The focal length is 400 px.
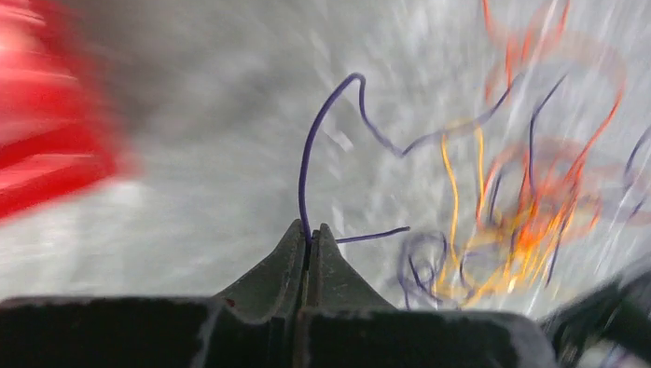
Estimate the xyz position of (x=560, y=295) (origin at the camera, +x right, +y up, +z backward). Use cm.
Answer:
(25.1, -11.9, -42.3)

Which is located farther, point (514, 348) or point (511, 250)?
point (511, 250)

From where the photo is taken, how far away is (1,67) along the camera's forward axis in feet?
0.51

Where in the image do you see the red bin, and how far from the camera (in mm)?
(1, 143), 162 mm

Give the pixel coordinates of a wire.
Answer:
(305, 161)

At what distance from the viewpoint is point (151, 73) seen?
18.1 cm

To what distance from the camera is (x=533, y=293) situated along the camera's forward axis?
394mm

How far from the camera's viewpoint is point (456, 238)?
31.3cm

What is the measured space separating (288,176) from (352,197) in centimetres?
4.7

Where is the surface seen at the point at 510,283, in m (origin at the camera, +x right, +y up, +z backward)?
(0.172, -0.093, -0.370)

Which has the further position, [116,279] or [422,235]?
[422,235]

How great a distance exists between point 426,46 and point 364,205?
10.5 centimetres

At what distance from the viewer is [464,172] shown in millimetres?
292

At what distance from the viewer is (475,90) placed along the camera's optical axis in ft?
0.89

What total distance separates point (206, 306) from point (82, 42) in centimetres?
17.2

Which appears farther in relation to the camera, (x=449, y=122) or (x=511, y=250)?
(x=511, y=250)

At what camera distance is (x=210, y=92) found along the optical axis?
195 millimetres

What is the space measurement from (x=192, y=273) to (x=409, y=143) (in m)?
0.15

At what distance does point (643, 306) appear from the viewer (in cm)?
45.8
